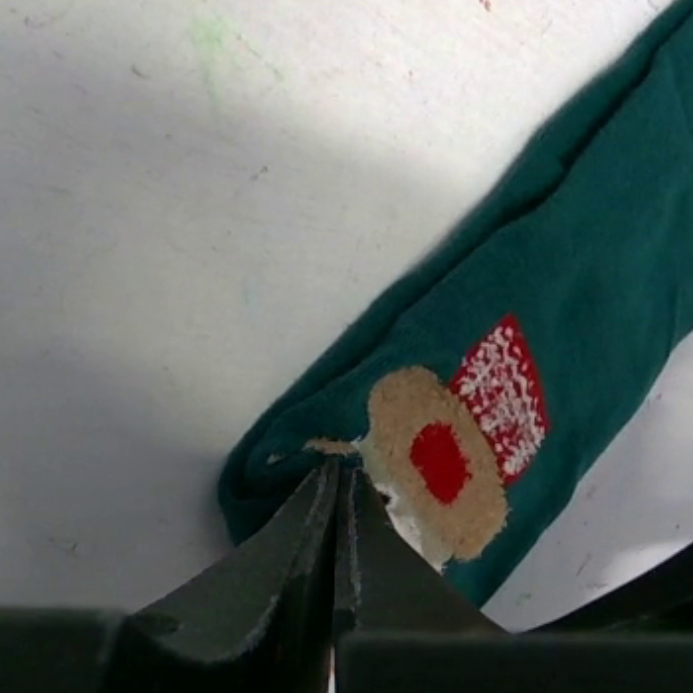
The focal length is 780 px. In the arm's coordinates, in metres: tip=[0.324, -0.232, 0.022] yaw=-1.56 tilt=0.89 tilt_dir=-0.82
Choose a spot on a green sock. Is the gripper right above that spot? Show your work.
Green sock: pixel (628, 248)
Where the gripper would land: (296, 462)
Error right in the picture ≈ 0.097 m
Error up in the picture ≈ 0.036 m
Picture right, in the arm's axes = (cos(yaw), sin(yaw)) = (cos(-1.56), sin(-1.56)) = (0.011, -1.000)
Picture up, in the arm's axes = (-sin(yaw), cos(yaw)) = (1.000, 0.011)
Move = error right × picture right + error up × picture up = 0.097 × (0.011, -1.000) + 0.036 × (1.000, 0.011) = (0.037, -0.097) m
New position = tip + move = (0.324, -0.232) + (0.037, -0.097) = (0.361, -0.329) m
Length of the move = √(0.037² + (-0.097)²) = 0.104 m
Lined up (within 0.02 m)? 0.104 ≥ 0.02, so no
